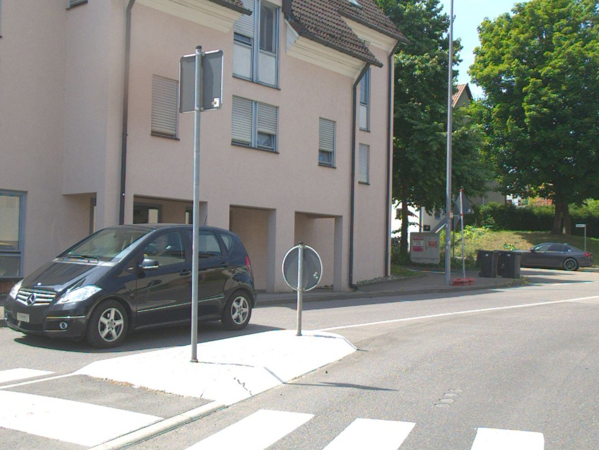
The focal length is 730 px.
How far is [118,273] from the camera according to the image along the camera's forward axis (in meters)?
9.53

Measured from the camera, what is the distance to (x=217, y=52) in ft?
25.4

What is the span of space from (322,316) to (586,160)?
37.4 metres

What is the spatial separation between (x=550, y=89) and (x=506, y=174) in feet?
25.7

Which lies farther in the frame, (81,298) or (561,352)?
(561,352)

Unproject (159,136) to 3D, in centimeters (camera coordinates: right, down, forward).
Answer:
(-330, -197, 1713)

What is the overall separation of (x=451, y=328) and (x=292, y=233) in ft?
29.6

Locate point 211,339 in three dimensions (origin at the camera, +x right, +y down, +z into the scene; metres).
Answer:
(-1.25, 1.55, 10.32)

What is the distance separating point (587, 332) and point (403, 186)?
27225mm

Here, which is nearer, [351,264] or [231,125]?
[231,125]

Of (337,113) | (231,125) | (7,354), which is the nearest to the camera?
(7,354)

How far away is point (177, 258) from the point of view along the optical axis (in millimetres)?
10688

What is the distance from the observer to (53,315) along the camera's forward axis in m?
8.99

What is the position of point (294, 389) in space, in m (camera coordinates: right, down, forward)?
(-0.05, 1.57, 7.31)

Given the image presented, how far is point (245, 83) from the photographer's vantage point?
1939 centimetres

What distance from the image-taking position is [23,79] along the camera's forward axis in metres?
16.4

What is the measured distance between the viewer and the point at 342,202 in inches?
889

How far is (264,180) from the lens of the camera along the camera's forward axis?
19893 millimetres

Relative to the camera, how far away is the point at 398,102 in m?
31.2

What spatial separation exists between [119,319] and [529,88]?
40.3 meters

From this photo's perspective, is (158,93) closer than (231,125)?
Yes

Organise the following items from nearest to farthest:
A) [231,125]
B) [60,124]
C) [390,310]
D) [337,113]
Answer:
1. [390,310]
2. [60,124]
3. [231,125]
4. [337,113]

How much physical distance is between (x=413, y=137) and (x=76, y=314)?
72.5 ft
